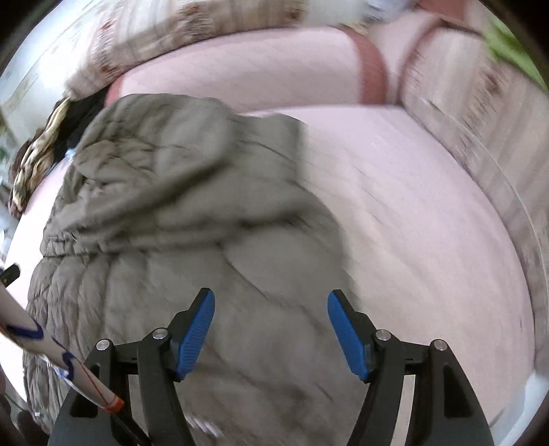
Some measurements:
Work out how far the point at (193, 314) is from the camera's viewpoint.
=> About 86 mm from the camera.
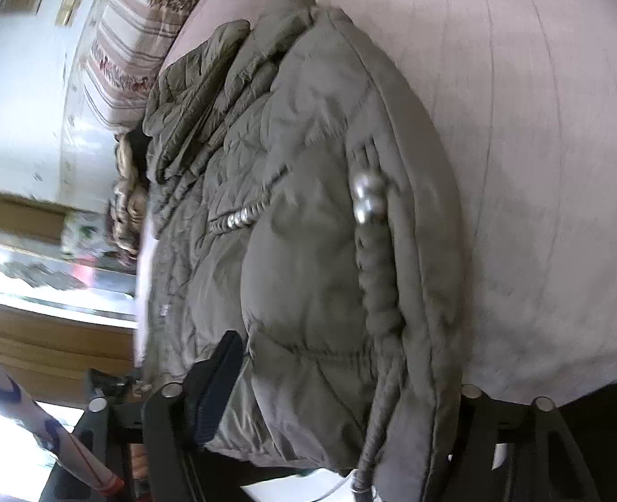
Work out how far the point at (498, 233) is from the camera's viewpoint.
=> About 94 mm from the camera.
